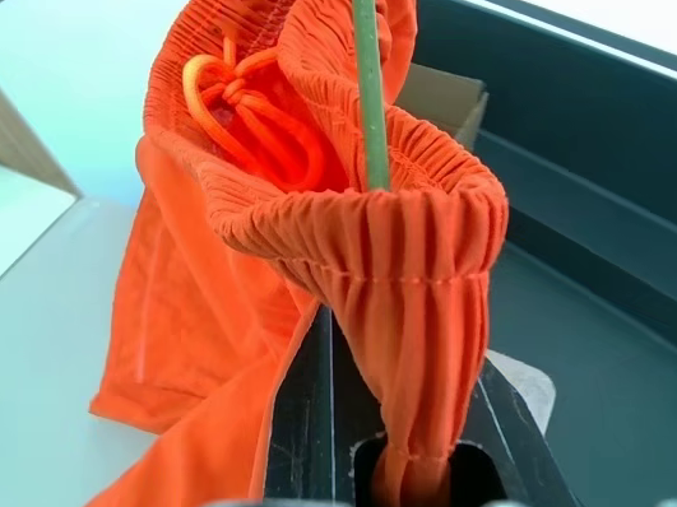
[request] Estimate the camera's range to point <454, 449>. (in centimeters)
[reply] 5.9
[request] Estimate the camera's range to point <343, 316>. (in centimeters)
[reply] 6.2
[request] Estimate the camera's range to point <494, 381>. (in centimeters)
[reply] 6.9
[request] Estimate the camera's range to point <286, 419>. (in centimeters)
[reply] 6.2
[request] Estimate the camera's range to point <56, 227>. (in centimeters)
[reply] 44.2
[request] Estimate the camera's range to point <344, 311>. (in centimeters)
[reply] 6.1
